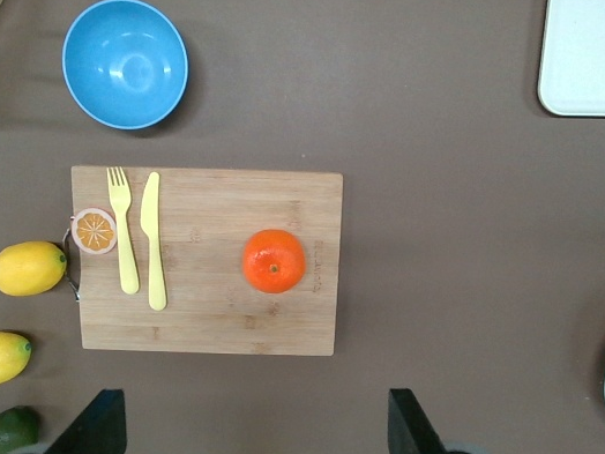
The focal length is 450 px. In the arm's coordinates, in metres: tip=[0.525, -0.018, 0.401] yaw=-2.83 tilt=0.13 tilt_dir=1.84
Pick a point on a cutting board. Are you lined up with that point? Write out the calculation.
Cutting board: pixel (211, 208)
Going straight down, the gripper lands at: (279, 210)
Error right in the picture ≈ -0.083 m
Error up in the picture ≈ 0.004 m
Picture right, in the arm's axes = (cos(yaw), sin(yaw)) = (cos(-2.83), sin(-2.83)) = (-0.952, -0.307)
Picture up, in the arm's axes = (-sin(yaw), cos(yaw)) = (0.307, -0.952)
Move = error right × picture right + error up × picture up = -0.083 × (-0.952, -0.307) + 0.004 × (0.307, -0.952) = (0.080, 0.022) m
Goal = tip + move = (0.525, -0.018) + (0.080, 0.022) = (0.605, 0.004) m
Length of the move = √(0.080² + 0.022²) = 0.083 m
Lined up (within 0.02 m)? 0.083 ≥ 0.02, so no
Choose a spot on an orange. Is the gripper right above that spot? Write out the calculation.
Orange: pixel (274, 259)
Going straight down, the gripper lands at: (279, 210)
Error right in the picture ≈ -0.006 m
Error up in the picture ≈ -0.044 m
Picture right, in the arm's axes = (cos(yaw), sin(yaw)) = (cos(-2.83), sin(-2.83)) = (-0.952, -0.307)
Picture up, in the arm's axes = (-sin(yaw), cos(yaw)) = (0.307, -0.952)
Move = error right × picture right + error up × picture up = -0.006 × (-0.952, -0.307) + (-0.044) × (0.307, -0.952) = (-0.008, 0.044) m
Goal = tip + move = (0.525, -0.018) + (-0.008, 0.044) = (0.517, 0.026) m
Length of the move = √((-0.008)² + 0.044²) = 0.045 m
Lined up (within 0.02 m)? 0.045 ≥ 0.02, so no
